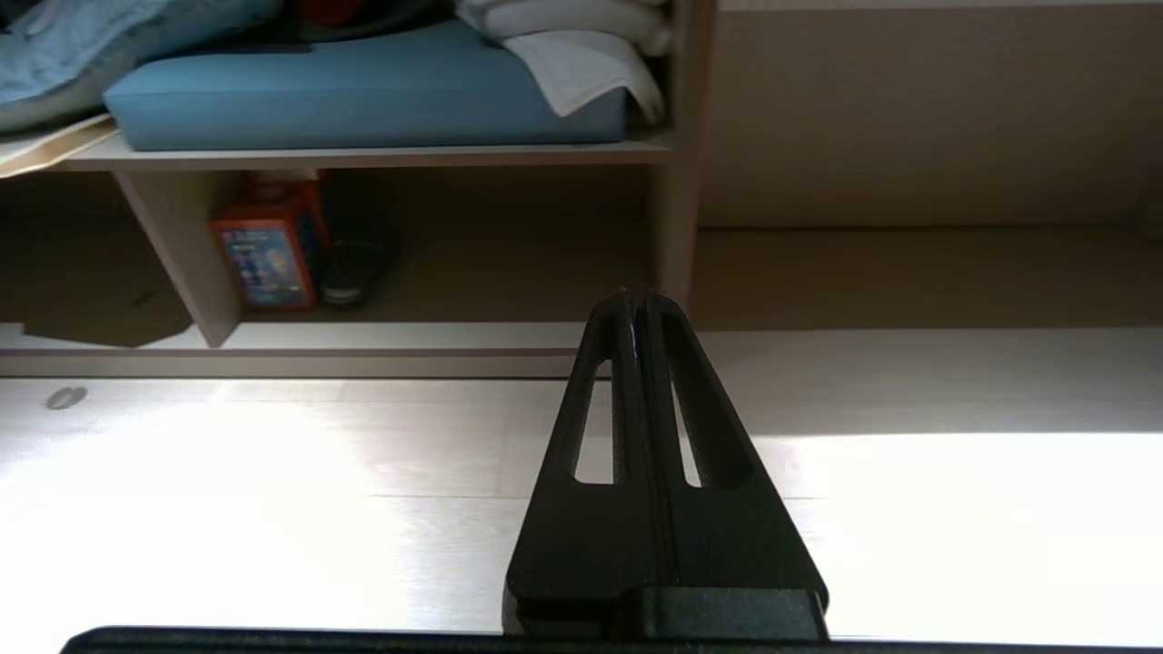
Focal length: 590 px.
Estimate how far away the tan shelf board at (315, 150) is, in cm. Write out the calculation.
Real size ≈ 84.3 cm
Endpoints: (76, 153), (671, 147)
Apparent size = √((671 − 76)² + (153 − 147)²) = 595 px
Distance from the camera = focal length × real size / apparent size = 590 × 84.3 / 595 = 83.6 cm
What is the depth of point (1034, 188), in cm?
135.6
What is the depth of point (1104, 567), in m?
0.779
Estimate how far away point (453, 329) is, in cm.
107.1
